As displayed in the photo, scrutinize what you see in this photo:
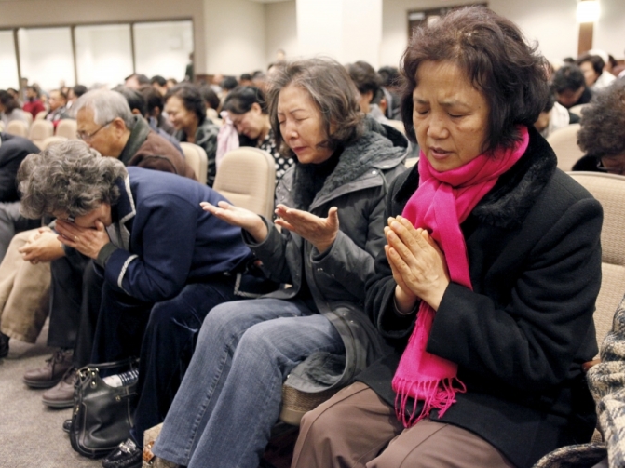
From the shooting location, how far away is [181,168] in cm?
271

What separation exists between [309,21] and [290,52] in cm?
894

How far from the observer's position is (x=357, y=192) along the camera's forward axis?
1.70 meters

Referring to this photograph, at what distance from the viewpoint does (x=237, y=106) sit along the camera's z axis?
3652 mm

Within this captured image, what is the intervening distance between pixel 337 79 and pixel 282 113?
21 cm

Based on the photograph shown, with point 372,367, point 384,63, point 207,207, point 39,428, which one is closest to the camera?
point 372,367

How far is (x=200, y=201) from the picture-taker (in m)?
1.98

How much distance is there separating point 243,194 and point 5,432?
1.29 metres

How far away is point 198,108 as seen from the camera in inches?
163

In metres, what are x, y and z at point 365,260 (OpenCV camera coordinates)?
(0.14, 0.07, 1.55)

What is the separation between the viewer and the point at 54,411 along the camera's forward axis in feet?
7.52

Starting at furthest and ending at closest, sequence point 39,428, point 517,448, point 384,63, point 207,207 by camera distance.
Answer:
point 384,63, point 39,428, point 207,207, point 517,448

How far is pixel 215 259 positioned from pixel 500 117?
1.17 metres

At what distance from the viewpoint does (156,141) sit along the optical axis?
2.68 meters

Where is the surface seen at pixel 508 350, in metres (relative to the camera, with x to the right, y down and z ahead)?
(0.36, 0.21, 1.08)

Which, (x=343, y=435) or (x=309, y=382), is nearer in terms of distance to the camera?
(x=343, y=435)

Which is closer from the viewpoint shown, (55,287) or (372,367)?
(372,367)

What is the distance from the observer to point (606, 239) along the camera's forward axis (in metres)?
1.45

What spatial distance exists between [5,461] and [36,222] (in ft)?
6.17

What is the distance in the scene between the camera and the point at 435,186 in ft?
3.98

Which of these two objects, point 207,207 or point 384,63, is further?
point 384,63

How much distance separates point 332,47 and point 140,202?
376 cm

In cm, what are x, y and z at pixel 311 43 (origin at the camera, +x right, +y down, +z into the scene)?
(-1, -174, 533)
